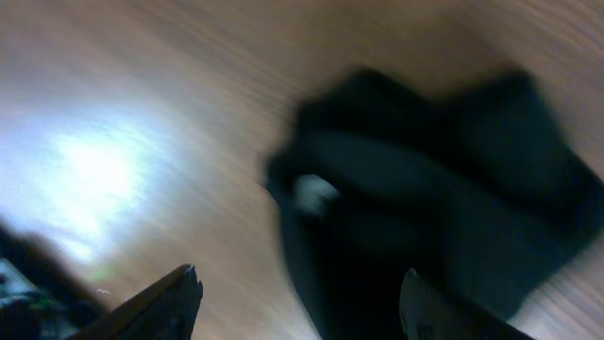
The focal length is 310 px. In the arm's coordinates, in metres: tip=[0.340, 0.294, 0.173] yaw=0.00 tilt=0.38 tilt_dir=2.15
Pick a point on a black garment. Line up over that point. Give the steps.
Black garment: pixel (466, 203)
Where the gripper would land: (343, 187)
Offset right in the image: about 0.098 m
Offset up in the image: about -0.008 m
Image right, in the arm's axes = (cos(yaw), sin(yaw)) = (cos(0.00), sin(0.00)) = (1.000, 0.000)
Image up, in the arm's axes = (-sin(yaw), cos(yaw)) = (0.000, 1.000)
Move = offset right * image right + offset up * image up = 0.098 * (1.000, 0.000) + (-0.008) * (0.000, 1.000) = (0.098, -0.008) m
New position = tip + move = (0.340, 0.294) + (0.098, -0.008) = (0.438, 0.286) m
Length of the move = sqrt(0.098^2 + (-0.008)^2) = 0.098 m
Already lined up (within 0.02 m)? 0.098 >= 0.02, so no
